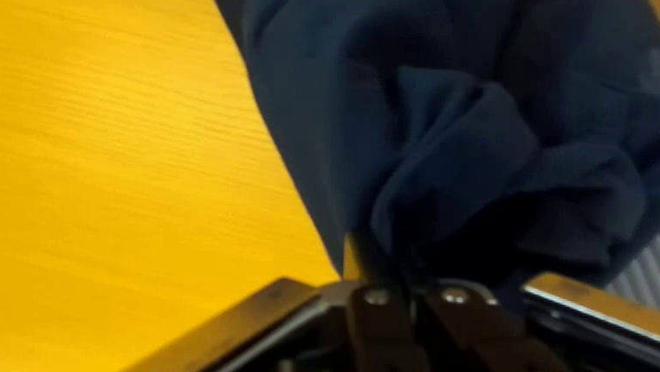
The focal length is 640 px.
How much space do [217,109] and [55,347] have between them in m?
0.30

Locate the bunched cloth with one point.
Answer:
(464, 93)

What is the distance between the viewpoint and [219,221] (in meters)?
0.44

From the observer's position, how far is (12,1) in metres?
0.36

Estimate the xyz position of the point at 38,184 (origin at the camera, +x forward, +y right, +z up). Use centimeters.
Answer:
(43.8, -20.8, 0.1)

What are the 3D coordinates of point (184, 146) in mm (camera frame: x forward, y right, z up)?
(405, -95, 26)

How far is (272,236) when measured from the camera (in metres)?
0.44

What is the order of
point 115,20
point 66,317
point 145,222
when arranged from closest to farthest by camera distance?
point 115,20 → point 145,222 → point 66,317

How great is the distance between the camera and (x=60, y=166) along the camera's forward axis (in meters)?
0.43

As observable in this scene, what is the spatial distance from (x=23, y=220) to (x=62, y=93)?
0.12 m

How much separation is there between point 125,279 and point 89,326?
7.4 cm

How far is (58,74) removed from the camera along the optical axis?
0.38 m

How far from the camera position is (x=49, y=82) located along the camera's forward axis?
389 mm

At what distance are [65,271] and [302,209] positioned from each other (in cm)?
20.9

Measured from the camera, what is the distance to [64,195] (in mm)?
441

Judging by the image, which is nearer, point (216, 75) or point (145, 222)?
point (216, 75)

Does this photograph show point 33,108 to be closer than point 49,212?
Yes

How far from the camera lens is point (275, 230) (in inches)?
17.14
